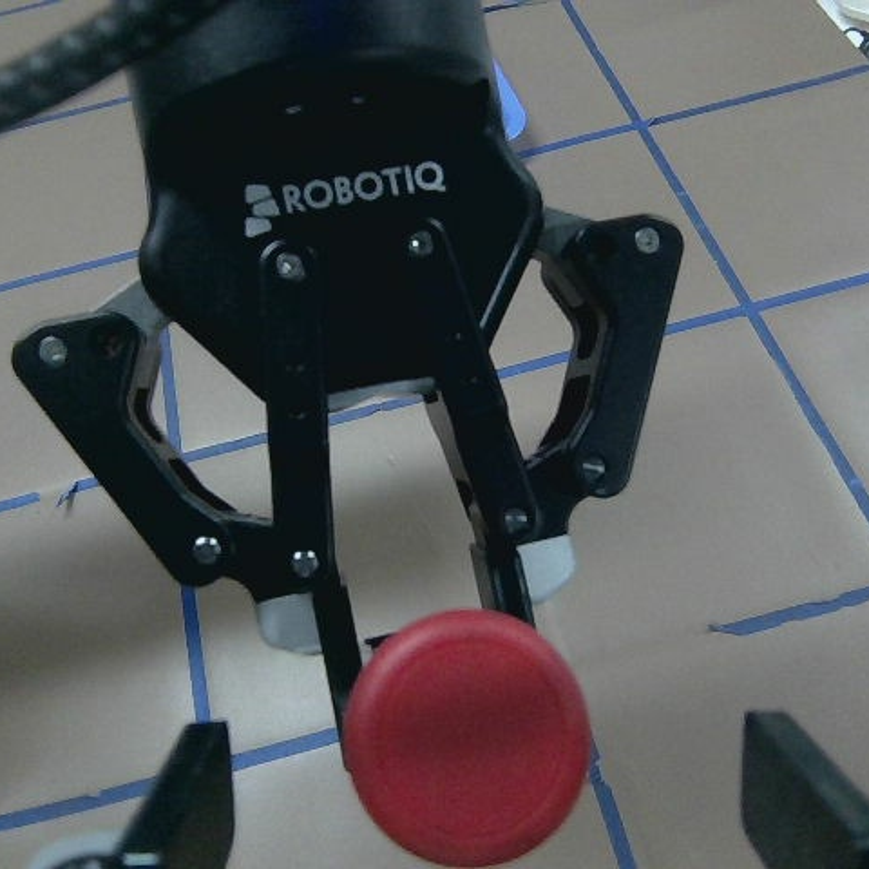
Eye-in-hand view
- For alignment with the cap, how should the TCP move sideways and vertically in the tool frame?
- Go 0.5cm left and 1.5cm up.
